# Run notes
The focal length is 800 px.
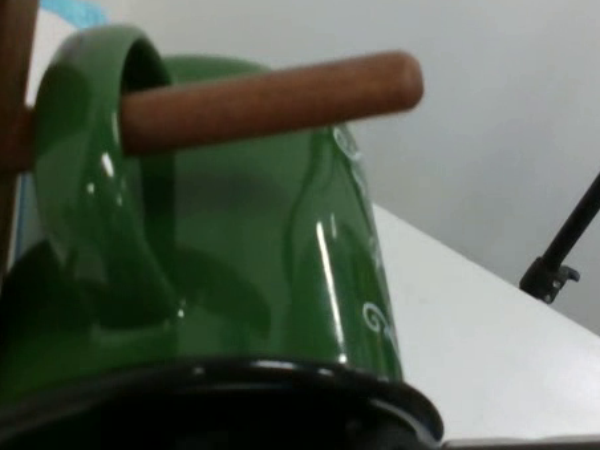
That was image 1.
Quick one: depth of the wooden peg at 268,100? Approximately 119 mm.
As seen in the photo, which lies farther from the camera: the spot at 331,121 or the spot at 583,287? The spot at 583,287.
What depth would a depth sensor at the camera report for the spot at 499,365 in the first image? Approximately 508 mm.
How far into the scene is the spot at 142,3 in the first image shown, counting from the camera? Approximately 962 mm.
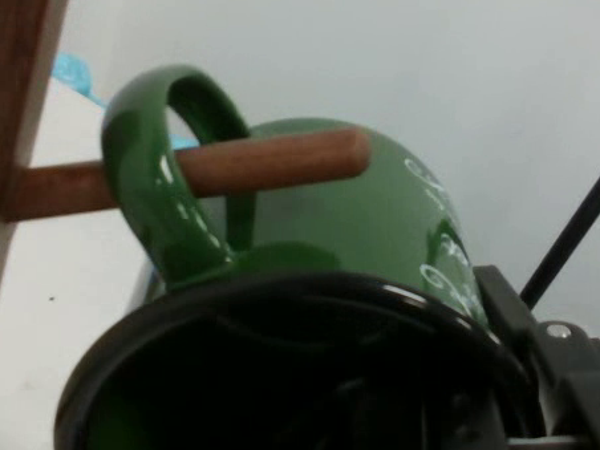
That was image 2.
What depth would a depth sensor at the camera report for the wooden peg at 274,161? Approximately 135 mm.
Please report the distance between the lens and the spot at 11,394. Approximately 417 mm.
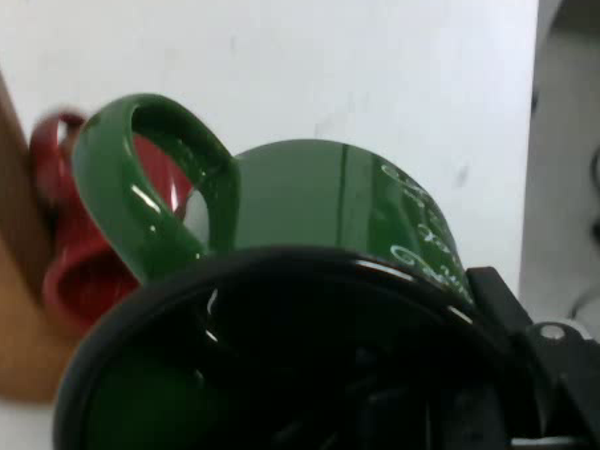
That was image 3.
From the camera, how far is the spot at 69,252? Approximately 353 mm.
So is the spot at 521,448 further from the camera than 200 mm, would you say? No.
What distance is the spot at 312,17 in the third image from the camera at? Approximately 602 mm.
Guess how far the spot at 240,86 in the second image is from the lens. Approximately 968 mm.
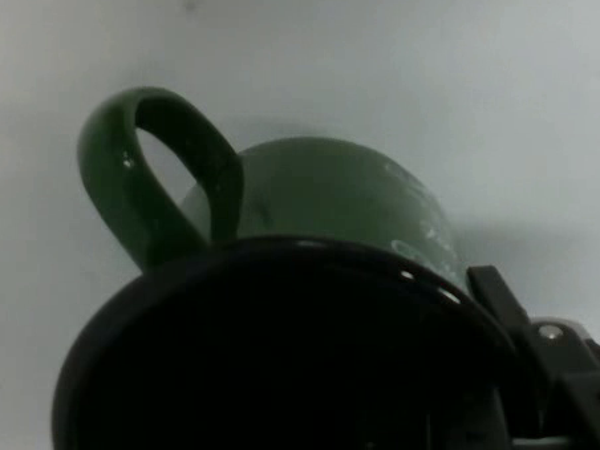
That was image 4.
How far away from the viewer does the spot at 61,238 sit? Approximately 270 mm.
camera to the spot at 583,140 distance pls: Approximately 239 mm.
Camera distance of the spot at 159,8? Approximately 242 mm.
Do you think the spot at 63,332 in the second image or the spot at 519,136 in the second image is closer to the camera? The spot at 63,332 in the second image.
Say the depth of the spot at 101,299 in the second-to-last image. Approximately 410 mm.
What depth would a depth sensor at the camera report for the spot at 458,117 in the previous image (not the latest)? Approximately 555 mm.
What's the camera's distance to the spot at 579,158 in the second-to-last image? Approximately 1301 mm.
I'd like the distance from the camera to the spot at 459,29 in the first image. Approximately 877 mm.
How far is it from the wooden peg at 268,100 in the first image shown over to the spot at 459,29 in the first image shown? Approximately 803 mm.
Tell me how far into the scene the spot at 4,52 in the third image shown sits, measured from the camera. Approximately 562 mm.
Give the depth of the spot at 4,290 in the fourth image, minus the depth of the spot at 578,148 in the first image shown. -640 mm.
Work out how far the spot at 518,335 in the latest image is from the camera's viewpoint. Approximately 151 mm.
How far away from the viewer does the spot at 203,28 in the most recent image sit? Approximately 242 mm.
